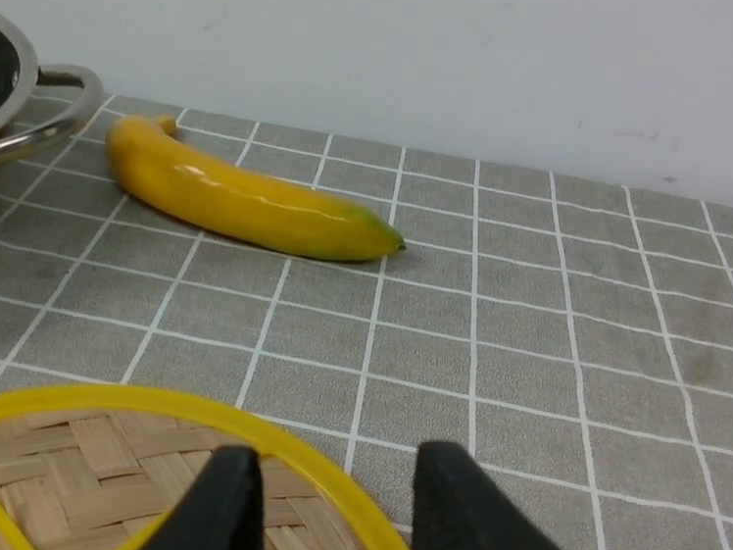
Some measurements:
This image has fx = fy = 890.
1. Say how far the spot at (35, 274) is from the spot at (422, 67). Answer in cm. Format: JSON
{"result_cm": 25}
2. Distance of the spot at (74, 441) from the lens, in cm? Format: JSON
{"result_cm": 26}
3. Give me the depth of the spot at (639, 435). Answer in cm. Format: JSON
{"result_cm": 33}
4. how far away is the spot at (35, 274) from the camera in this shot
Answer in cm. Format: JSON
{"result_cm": 35}
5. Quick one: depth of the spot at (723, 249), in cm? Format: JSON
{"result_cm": 48}
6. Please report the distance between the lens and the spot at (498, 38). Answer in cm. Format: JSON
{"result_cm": 48}
